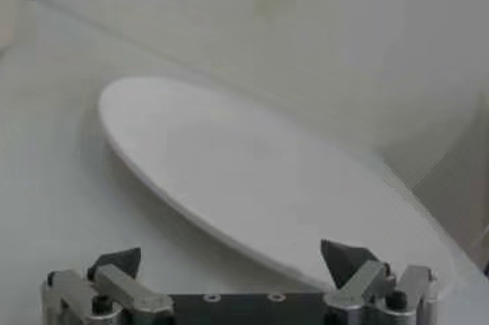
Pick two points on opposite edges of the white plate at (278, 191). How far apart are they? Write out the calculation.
Actual size ~ 29.7 cm
Edge pixels: (100, 114), (453, 268)
Size in pixels = sqrt((453 - 100)**2 + (268 - 114)**2) = 385 px
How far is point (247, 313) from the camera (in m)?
0.153
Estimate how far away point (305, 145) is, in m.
0.502
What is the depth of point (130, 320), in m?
0.149
